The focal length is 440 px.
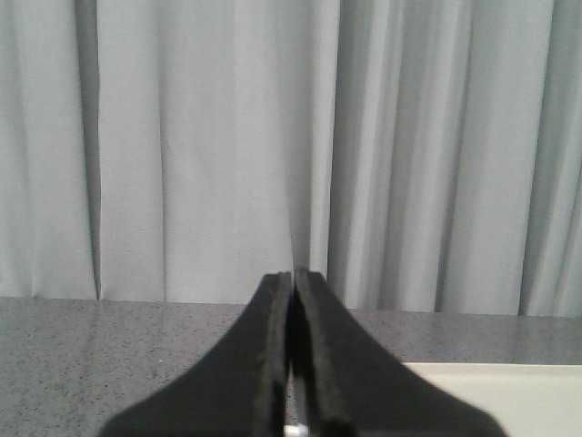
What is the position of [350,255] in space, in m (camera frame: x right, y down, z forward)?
(0.090, 0.088, 0.684)

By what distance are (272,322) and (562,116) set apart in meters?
0.743

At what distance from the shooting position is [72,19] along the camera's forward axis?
579mm

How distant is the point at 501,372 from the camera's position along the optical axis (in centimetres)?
47.3

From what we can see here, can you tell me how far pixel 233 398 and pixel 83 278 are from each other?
24.93 inches

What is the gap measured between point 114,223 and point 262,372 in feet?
1.947

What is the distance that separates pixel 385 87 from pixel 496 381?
1.334ft

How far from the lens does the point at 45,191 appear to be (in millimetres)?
600

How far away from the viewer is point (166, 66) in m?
0.623

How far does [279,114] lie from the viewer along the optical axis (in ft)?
2.091

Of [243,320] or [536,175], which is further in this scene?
[536,175]

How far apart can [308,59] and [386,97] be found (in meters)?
0.127

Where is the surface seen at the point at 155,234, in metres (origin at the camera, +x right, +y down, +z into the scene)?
(-0.191, 0.051, 0.625)

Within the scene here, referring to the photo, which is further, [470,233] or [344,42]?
[470,233]

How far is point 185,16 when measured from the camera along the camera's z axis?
621 mm

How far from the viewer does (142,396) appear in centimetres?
39.4

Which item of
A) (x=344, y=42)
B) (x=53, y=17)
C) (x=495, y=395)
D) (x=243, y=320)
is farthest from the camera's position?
(x=344, y=42)

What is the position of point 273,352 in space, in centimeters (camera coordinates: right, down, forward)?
(-0.3, 2.7, 7.8)

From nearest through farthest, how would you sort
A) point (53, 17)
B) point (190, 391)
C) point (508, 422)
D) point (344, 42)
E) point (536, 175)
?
point (190, 391) → point (508, 422) → point (53, 17) → point (344, 42) → point (536, 175)

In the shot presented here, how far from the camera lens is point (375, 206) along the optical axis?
26.73 inches

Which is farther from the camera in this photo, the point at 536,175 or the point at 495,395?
the point at 536,175

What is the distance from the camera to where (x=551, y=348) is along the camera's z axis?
1.863ft

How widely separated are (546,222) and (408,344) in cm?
32.5
